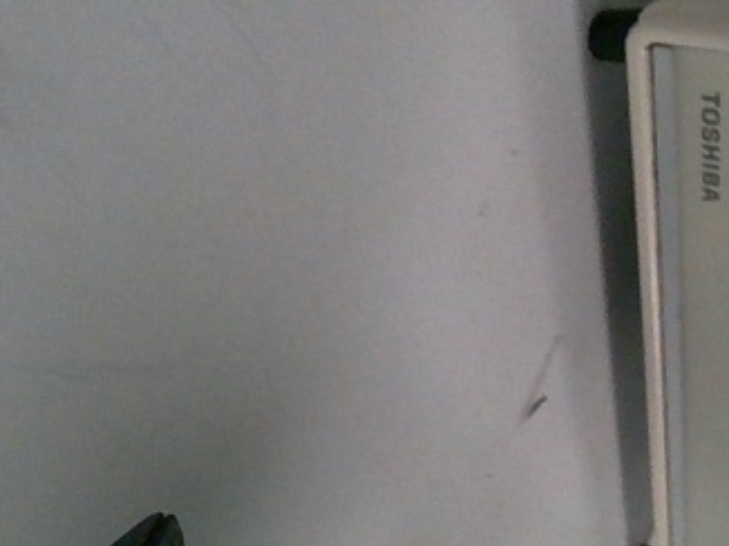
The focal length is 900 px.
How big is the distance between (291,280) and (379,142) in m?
0.045

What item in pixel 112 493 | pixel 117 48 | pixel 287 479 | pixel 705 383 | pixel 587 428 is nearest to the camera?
pixel 117 48

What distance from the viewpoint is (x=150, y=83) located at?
0.188 m

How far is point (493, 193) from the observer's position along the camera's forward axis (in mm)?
288

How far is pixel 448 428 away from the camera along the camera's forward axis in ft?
0.979

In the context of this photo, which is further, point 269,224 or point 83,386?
point 269,224

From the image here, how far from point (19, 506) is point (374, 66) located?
13.4cm

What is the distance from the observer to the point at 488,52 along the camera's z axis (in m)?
0.269

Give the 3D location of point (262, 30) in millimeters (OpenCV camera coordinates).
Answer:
(-22, -54, 205)

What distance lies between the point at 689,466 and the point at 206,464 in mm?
233

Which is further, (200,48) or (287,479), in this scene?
(287,479)

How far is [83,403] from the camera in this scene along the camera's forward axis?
19.3 cm

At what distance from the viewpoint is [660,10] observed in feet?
0.890

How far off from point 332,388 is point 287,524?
0.040 m

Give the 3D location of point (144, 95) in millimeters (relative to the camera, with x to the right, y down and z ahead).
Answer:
(-44, -35, 187)

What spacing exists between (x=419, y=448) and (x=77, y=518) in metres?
0.122

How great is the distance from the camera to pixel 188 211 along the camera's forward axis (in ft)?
0.663

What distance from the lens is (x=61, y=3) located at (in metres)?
0.170

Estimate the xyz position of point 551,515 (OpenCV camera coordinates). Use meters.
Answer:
(0.081, 0.106, 0.377)

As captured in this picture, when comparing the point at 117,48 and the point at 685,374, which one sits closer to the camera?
the point at 117,48

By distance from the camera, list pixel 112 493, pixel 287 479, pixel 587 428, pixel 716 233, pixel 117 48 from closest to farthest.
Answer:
pixel 117 48 < pixel 112 493 < pixel 287 479 < pixel 716 233 < pixel 587 428

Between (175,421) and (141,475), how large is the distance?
14 mm

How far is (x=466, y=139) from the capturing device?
0.270 meters
